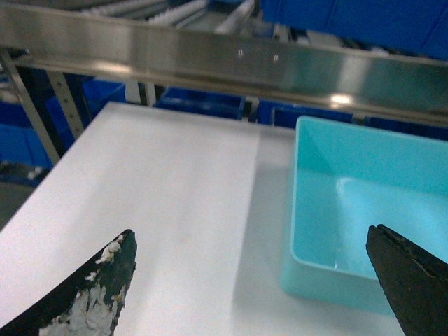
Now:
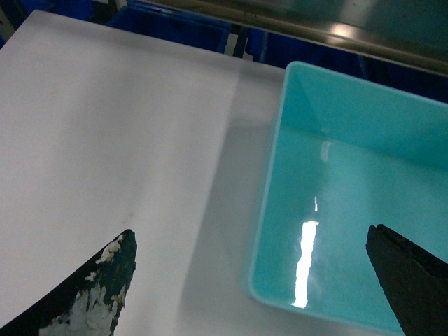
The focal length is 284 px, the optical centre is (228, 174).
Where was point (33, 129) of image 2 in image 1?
[110, 178]
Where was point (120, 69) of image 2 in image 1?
[170, 136]
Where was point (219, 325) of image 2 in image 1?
[266, 319]
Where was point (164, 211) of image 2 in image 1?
[213, 233]
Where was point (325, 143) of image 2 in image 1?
[335, 180]
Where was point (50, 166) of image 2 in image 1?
[124, 204]
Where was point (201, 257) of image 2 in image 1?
[246, 266]
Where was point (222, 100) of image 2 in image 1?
[249, 153]
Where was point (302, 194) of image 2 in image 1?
[322, 218]
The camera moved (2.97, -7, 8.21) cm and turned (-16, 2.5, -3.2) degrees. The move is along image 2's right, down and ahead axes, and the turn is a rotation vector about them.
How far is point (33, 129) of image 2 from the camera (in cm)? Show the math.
In image 1: (110, 178)
Lens distortion: small
Corrected for the turn = (110, 178) rotated by (16, -2.5, 3.2) degrees = (92, 89)
Shift in x = 92 − 33 = 59 px
Pixels from centre = 92 − 228 = -136 px
Depth = (focal length × move right − pixels from centre × move ahead) ÷ shift = (284 × 2.97 − (-136) × 8.21) ÷ 59 = (843.48 − (-1116.56)) ÷ 59 = 1960.04 ÷ 59 = 33.2 cm
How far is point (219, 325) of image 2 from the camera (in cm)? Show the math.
In image 1: (266, 319)
Lens distortion: small
Corrected for the turn = (266, 319) rotated by (16, -2.5, 3.2) degrees = (245, 230)
Shift in y = 230 − 325 = -95 px
Pixels from centre = 230 − 174 = 56 px
Depth = (focal length × move down − pixels from centre × move ahead) ÷ shift = (284 × (-7) − 56 × 8.21) ÷ (-95) = (-1988 − 459.76) ÷ (-95) = -2447.76 ÷ (-95) = 25.8 cm
